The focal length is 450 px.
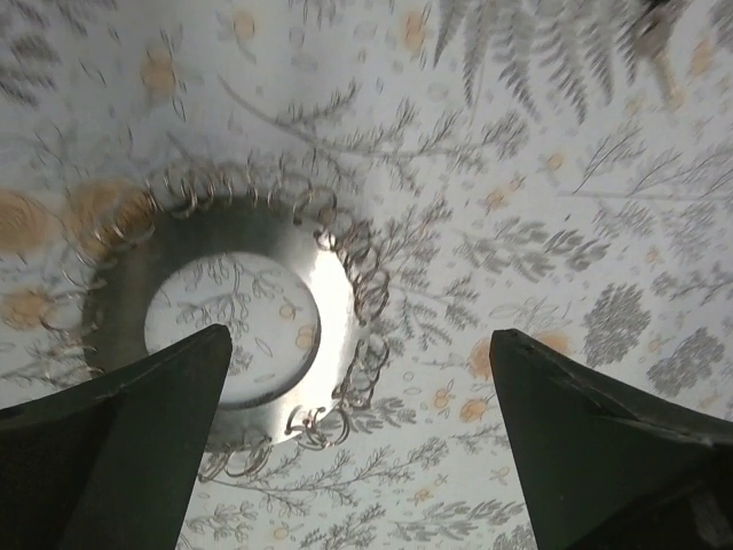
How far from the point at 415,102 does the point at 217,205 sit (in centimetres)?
10.9

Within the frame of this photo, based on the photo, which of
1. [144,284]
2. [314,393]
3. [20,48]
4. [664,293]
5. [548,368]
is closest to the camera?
[548,368]

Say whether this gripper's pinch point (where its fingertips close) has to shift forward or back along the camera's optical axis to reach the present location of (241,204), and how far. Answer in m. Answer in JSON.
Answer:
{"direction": "forward", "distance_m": 0.062}

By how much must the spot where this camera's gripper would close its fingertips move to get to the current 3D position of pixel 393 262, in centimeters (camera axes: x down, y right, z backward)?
(-2.8, 1.7, -9.4)

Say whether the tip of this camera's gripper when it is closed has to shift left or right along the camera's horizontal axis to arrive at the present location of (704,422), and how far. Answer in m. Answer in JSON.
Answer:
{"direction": "right", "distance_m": 0.060}

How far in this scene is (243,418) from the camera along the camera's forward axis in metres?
0.244

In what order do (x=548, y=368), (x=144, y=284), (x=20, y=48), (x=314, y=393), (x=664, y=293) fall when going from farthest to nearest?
(x=664, y=293) > (x=314, y=393) > (x=144, y=284) > (x=20, y=48) > (x=548, y=368)

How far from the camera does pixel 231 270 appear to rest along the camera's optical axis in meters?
0.220

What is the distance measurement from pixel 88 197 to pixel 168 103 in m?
0.054

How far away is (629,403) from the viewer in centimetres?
8.3

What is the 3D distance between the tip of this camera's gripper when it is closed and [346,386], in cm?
11.8

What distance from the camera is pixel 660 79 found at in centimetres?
25.7

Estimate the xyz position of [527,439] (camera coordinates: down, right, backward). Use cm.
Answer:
(4.3, 4.3, -11.9)

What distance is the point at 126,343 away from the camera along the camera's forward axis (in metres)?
0.215

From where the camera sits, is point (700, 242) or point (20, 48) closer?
point (20, 48)

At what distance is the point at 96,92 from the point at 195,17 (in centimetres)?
5.1

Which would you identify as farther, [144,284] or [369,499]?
[369,499]

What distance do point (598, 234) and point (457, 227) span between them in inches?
3.93

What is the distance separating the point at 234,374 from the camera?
237mm

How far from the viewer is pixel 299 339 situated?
24.1 cm

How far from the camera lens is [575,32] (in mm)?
233

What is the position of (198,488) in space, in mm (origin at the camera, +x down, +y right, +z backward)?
(118, -97, -251)

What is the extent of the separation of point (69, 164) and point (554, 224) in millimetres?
252

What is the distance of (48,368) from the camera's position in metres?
0.209

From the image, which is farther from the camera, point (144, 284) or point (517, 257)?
point (517, 257)

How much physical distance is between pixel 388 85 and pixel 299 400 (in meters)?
0.173

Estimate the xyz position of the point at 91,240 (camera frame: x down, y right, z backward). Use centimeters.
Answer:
(-1.8, -12.5, -19.7)
